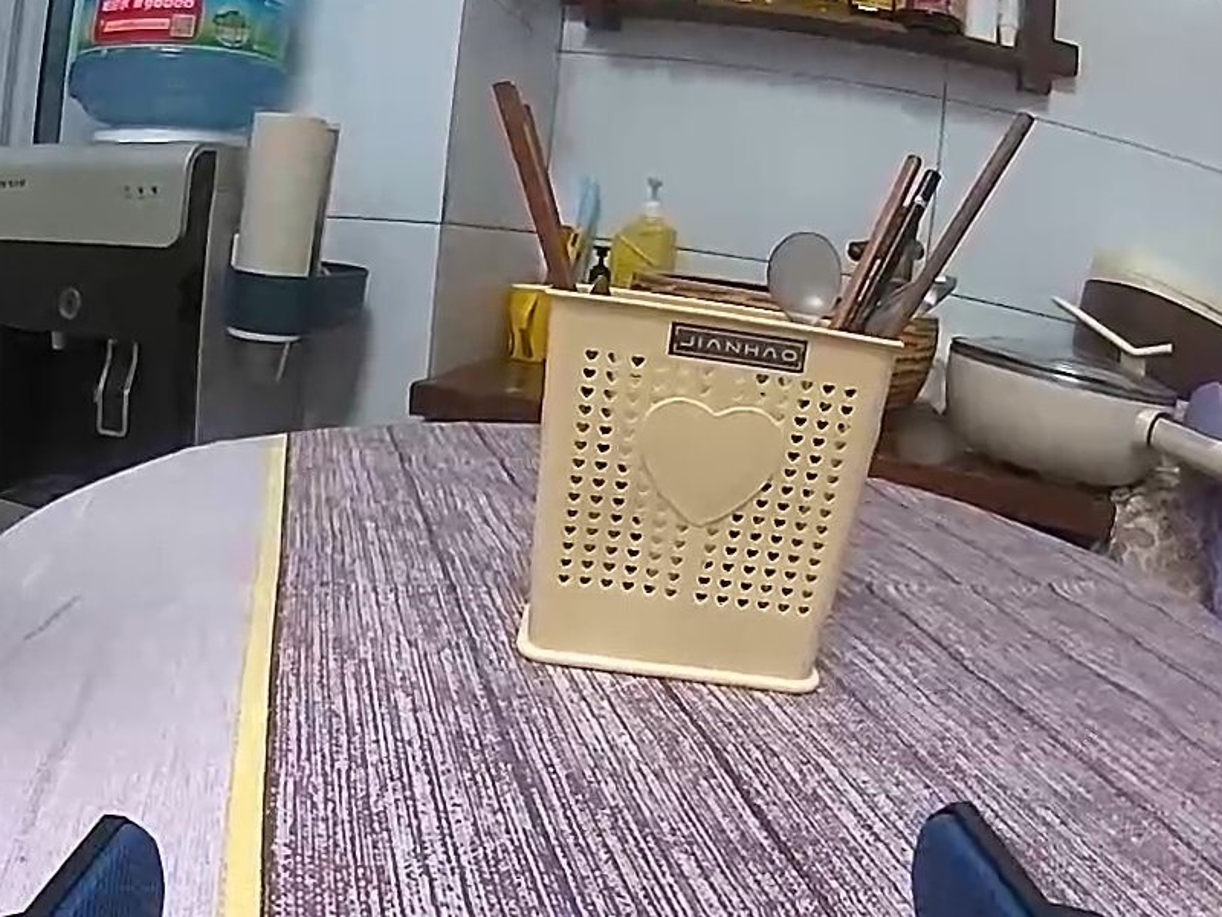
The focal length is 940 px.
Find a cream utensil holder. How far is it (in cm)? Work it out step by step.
Location: (701, 505)
Edge pixels: (539, 471), (856, 509)
Apparent span = sqrt((856 - 539)**2 + (509 - 471)**2) = 319 px
Actual span ~ 13.0 cm
Distance = focal length * actual span / apparent span = 940 * 13.0 / 319 = 38.3 cm
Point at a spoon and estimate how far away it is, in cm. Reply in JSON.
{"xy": [804, 275], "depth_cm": 39.4}
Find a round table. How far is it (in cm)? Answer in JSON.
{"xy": [1071, 749], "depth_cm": 35.9}
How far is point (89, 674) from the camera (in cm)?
33.5
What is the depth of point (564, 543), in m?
0.383
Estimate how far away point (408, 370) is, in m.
1.114
